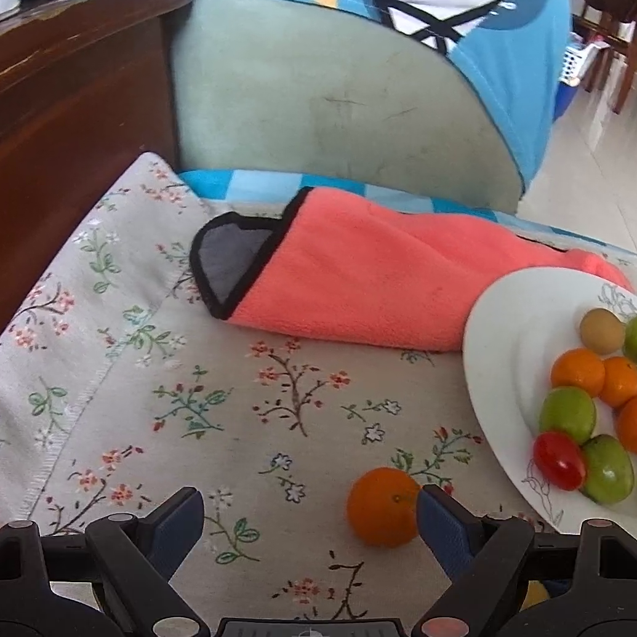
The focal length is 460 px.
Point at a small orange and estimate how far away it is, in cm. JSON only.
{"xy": [381, 501], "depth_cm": 17.4}
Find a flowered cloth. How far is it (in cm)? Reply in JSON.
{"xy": [111, 396], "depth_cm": 22.7}
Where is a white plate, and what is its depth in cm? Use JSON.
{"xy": [525, 321], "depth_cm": 25.4}
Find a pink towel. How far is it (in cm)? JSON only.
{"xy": [343, 268], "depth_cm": 24.5}
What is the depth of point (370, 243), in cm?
25.7
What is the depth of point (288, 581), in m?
0.176
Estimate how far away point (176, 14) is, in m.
0.272
